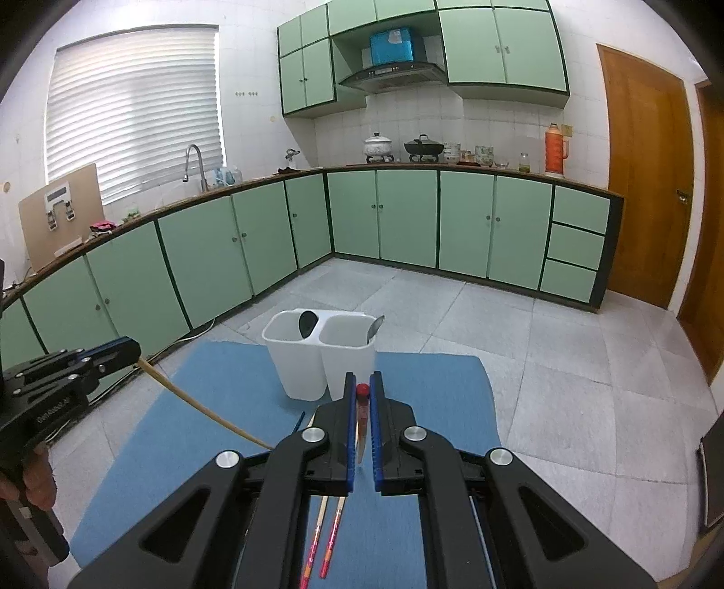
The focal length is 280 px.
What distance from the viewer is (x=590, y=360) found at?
3.364 ft

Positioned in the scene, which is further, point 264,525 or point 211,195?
point 211,195

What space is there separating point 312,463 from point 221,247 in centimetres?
165.3

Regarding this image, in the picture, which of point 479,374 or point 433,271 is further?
point 433,271

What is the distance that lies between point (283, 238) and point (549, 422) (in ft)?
6.149

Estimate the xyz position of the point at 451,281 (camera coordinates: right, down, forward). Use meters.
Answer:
(0.616, -0.190, 1.856)

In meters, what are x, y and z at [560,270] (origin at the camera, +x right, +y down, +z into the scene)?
(1.222, -0.233, 1.383)

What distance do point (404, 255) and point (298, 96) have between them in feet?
5.568

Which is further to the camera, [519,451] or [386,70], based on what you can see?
[386,70]

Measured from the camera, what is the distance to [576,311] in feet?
4.562

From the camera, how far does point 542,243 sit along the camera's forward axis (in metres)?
1.387

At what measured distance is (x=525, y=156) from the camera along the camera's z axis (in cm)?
128.4

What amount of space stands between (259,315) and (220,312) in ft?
0.821

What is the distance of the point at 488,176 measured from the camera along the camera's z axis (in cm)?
138.9

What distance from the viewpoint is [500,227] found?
4.938 feet

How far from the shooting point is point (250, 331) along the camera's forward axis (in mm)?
1484

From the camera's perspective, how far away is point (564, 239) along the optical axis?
50.71 inches

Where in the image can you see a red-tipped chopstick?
(362, 419)
